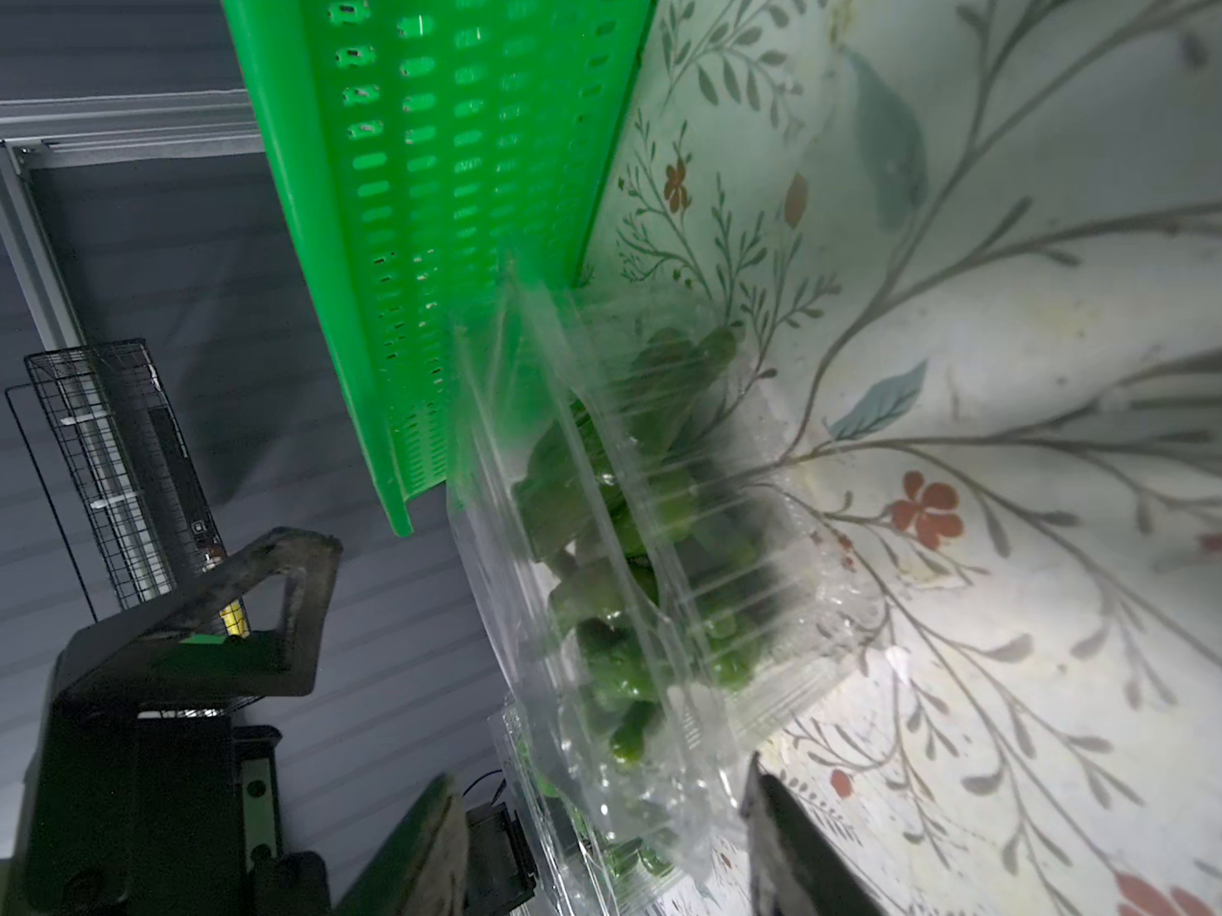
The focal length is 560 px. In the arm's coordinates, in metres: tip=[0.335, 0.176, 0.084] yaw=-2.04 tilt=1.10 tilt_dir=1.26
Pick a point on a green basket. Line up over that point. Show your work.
Green basket: at (439, 115)
Where the gripper would land: (926, 634)
Offset right in the image ≈ -0.118 m
Offset up in the image ≈ 0.088 m
Image right, in the arm's axes = (cos(yaw), sin(yaw)) = (cos(-2.04), sin(-2.04)) = (-0.452, -0.892)
Image up, in the arm's axes = (-sin(yaw), cos(yaw)) = (0.892, -0.452)
Move = offset right × image right + offset up × image up = -0.118 × (-0.452, -0.892) + 0.088 × (0.892, -0.452) = (0.132, 0.065) m
Target = tip + move = (0.335, 0.176) + (0.132, 0.065) = (0.467, 0.241) m
Distance to move = √(0.132² + 0.065²) = 0.147 m
Lined up before the move (within 0.02 m)? 0.147 ≥ 0.02, so no
